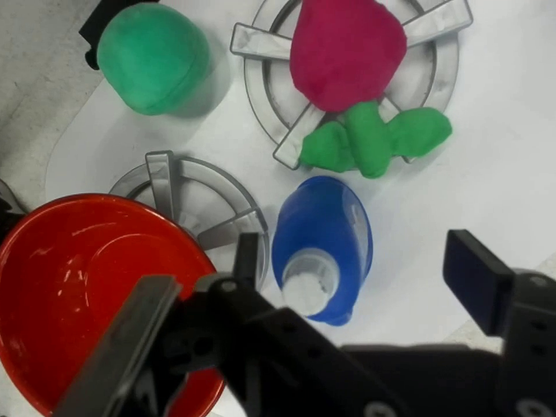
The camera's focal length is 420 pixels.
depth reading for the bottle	7.6 inches
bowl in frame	Yep
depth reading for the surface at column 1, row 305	10.3 inches
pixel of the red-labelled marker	No red-labelled marker visible
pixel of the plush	column 346, row 55
